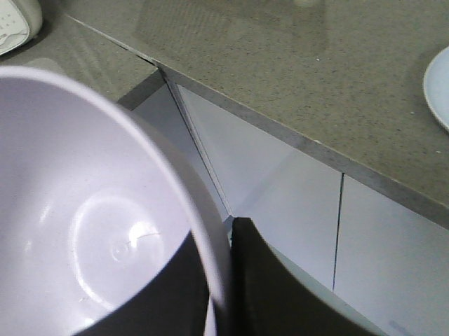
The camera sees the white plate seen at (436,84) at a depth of 18 in.
